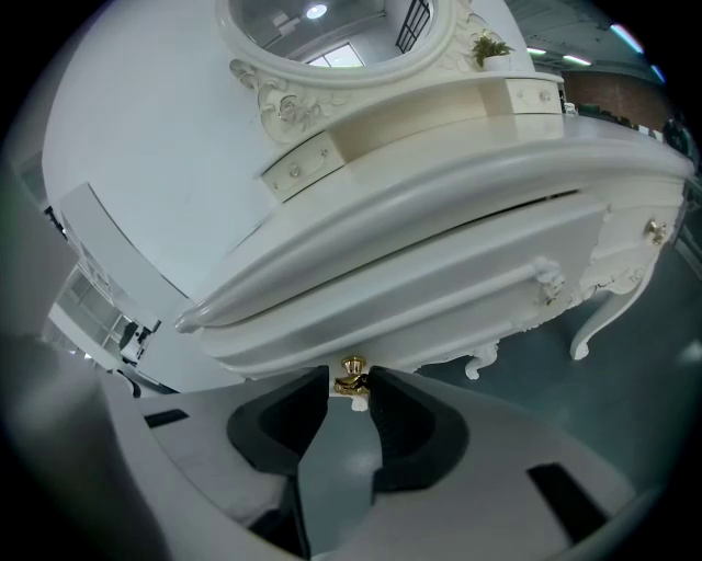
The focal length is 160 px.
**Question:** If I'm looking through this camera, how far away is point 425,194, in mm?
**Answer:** 64 mm

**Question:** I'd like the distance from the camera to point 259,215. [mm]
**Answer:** 508 mm

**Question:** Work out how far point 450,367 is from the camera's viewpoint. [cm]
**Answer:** 54.4 cm

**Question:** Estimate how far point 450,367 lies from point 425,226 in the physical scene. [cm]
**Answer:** 67.9 cm

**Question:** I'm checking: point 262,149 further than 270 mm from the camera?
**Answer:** yes

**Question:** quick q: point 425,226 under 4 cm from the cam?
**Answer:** no

